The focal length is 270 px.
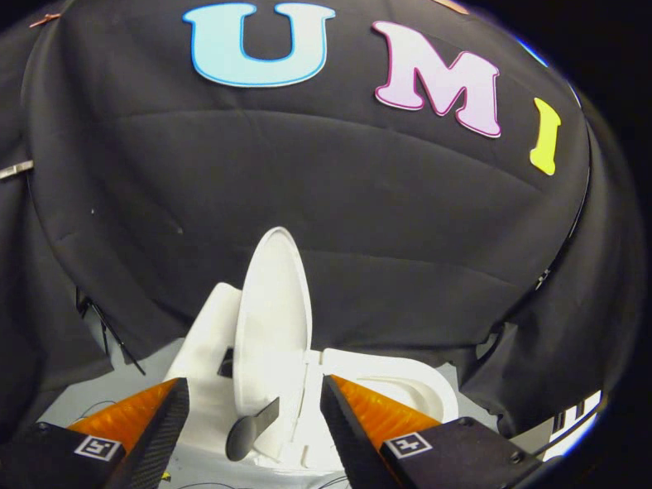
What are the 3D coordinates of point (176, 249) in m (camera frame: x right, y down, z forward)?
(-0.434, 0.008, 0.712)

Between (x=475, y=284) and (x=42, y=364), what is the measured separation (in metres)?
1.757

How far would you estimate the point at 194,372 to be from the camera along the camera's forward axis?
0.335 meters

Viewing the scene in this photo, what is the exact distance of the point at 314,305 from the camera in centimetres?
86.0

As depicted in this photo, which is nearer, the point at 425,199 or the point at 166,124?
the point at 166,124

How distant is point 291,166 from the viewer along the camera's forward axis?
1.990 feet

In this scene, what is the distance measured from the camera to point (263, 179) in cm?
61.8

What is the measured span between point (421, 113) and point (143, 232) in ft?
2.745

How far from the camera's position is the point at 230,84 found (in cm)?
46.3

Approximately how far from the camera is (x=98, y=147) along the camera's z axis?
50.4 centimetres

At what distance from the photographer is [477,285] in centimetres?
87.6

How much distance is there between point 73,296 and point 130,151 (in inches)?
32.16

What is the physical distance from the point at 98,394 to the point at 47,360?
0.961 ft

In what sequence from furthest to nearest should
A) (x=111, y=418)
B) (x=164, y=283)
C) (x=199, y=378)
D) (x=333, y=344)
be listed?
1. (x=333, y=344)
2. (x=164, y=283)
3. (x=199, y=378)
4. (x=111, y=418)

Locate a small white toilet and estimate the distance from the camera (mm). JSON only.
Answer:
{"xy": [384, 381], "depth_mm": 653}

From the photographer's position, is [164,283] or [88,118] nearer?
[88,118]

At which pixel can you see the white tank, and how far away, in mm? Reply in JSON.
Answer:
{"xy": [209, 332], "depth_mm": 421}

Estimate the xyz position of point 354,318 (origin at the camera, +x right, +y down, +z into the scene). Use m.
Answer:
(0.107, 0.286, 0.908)

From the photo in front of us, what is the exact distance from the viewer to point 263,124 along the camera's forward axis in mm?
536
